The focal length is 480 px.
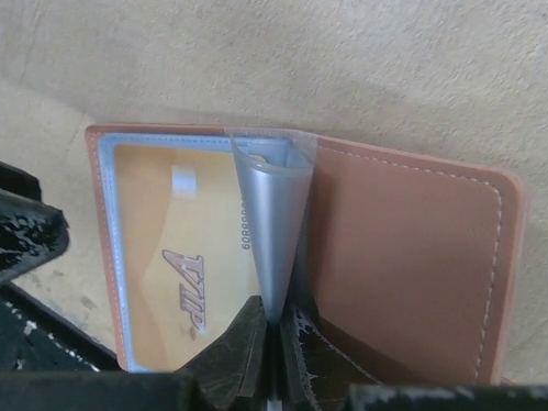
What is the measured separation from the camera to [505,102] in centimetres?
11.7

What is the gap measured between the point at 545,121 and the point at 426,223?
1.46 inches

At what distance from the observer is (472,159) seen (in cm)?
12.4

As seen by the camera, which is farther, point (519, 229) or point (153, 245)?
point (153, 245)

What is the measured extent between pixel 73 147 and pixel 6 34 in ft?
0.16

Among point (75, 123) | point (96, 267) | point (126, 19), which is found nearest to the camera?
point (126, 19)

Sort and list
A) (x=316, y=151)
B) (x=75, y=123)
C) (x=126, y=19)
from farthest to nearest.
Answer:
1. (x=75, y=123)
2. (x=126, y=19)
3. (x=316, y=151)

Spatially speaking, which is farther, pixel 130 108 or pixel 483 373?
pixel 130 108

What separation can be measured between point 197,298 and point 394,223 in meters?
0.07

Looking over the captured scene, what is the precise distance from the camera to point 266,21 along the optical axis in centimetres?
13.9

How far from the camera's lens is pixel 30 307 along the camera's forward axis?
23.7 cm

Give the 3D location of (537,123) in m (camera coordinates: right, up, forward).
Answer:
(0.064, 0.020, 0.115)

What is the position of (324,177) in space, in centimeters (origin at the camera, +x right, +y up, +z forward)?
(1.4, 0.8, 13.1)

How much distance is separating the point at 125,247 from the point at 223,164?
55mm

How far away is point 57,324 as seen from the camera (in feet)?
0.76

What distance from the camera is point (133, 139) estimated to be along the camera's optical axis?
15.7 cm

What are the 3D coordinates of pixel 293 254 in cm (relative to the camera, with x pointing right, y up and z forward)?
(0.5, -1.2, 11.8)

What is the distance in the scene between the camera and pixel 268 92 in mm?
145

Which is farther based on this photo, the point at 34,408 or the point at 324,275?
the point at 324,275

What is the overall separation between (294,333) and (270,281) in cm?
1.5

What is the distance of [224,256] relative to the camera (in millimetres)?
152

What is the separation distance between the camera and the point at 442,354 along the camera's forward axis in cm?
12.4

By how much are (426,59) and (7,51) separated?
0.16 metres
